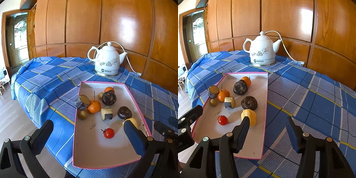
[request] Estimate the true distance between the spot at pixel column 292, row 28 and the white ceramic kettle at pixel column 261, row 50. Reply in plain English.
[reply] The segment joining the spot at pixel column 292, row 28 and the white ceramic kettle at pixel column 261, row 50 has a length of 259mm.
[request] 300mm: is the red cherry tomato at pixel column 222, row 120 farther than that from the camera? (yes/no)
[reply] no
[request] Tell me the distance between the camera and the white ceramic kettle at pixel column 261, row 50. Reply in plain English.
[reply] From where the picture was taken, the white ceramic kettle at pixel column 261, row 50 is about 398mm away.
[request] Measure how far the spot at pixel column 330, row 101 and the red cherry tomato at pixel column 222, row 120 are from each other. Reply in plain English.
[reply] distance from the spot at pixel column 330, row 101 to the red cherry tomato at pixel column 222, row 120 is roughly 367mm
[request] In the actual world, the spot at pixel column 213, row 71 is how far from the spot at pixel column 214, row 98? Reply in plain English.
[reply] A straight line from the spot at pixel column 213, row 71 to the spot at pixel column 214, row 98 would be 254mm long.
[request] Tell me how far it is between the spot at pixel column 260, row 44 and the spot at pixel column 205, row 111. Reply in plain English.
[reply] The distance from the spot at pixel column 260, row 44 to the spot at pixel column 205, row 111 is 382mm.
